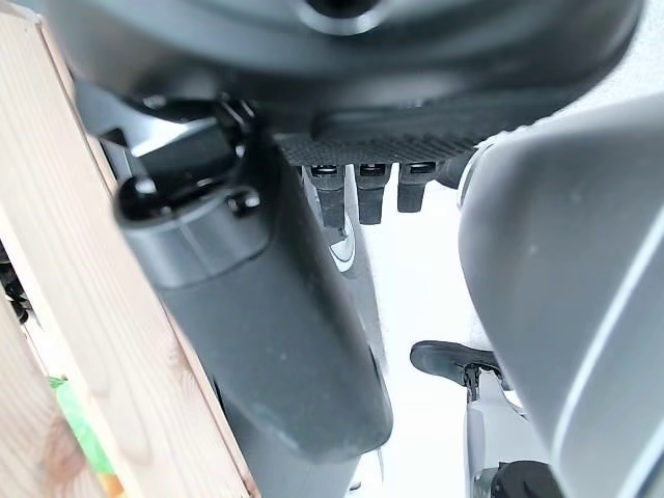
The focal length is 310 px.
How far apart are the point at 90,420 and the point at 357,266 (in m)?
0.494

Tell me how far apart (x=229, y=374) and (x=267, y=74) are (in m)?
0.061

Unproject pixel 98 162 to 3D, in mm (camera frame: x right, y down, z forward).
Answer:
(-175, -73, 236)

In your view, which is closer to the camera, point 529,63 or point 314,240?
point 529,63

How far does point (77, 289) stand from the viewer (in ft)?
0.661

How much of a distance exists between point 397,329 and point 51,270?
1.825 feet

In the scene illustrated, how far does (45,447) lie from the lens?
0.170 m

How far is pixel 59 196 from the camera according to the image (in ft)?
0.682

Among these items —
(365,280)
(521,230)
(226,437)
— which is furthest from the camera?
(365,280)

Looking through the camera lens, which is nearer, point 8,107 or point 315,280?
point 315,280

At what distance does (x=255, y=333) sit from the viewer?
6.5cm

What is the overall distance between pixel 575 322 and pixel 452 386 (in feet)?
1.950

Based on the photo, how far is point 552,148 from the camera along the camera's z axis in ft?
0.357

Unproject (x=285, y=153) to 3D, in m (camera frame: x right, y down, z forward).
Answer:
(-0.010, -0.025, 0.074)

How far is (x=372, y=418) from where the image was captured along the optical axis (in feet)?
0.289

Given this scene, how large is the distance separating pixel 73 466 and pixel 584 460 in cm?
24.6

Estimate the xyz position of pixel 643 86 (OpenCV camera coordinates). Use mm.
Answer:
(424, -232, 409)

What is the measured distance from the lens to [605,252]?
0.292 ft

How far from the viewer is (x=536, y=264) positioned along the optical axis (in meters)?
0.111

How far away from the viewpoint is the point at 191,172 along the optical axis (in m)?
0.057

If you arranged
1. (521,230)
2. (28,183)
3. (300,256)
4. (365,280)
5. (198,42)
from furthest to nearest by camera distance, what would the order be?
(365,280), (28,183), (521,230), (300,256), (198,42)

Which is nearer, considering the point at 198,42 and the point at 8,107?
the point at 198,42

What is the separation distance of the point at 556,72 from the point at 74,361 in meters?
0.256
